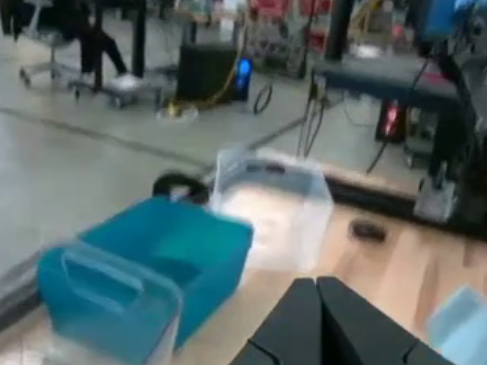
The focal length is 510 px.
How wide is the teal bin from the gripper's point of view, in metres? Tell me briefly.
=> Somewhere near 0.207 meters.
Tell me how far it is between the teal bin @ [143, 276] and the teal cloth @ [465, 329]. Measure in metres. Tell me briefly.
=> Just about 0.241 meters.
